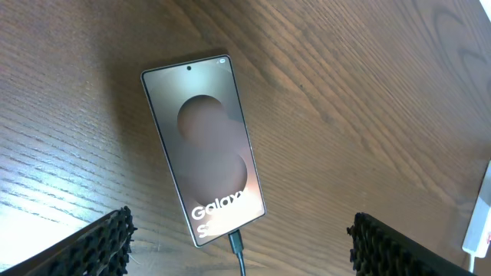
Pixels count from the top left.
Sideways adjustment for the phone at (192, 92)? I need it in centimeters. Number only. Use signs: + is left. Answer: 4.6
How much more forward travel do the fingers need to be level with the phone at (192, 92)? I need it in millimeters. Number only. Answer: 133
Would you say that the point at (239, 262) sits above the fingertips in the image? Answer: no
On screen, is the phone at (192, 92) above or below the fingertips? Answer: above
